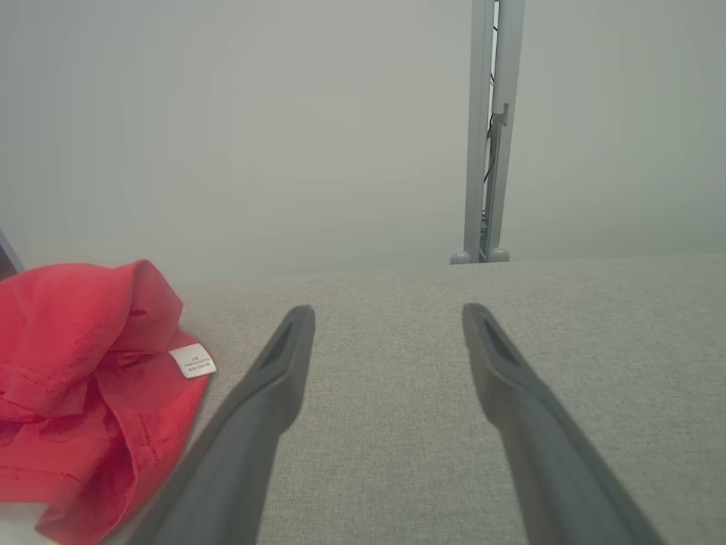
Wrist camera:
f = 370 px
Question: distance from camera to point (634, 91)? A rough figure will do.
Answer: Looks like 0.56 metres.

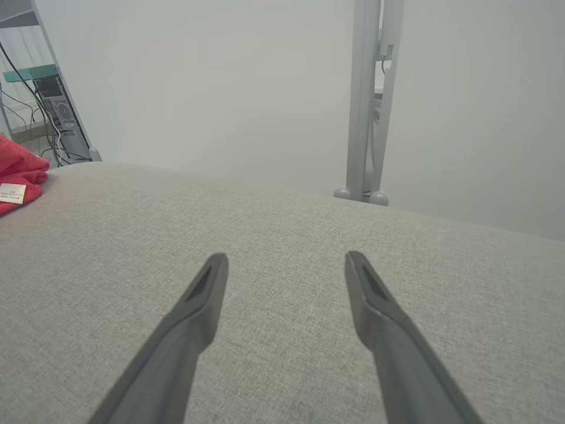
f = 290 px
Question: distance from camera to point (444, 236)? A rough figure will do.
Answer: Looks like 0.26 metres.

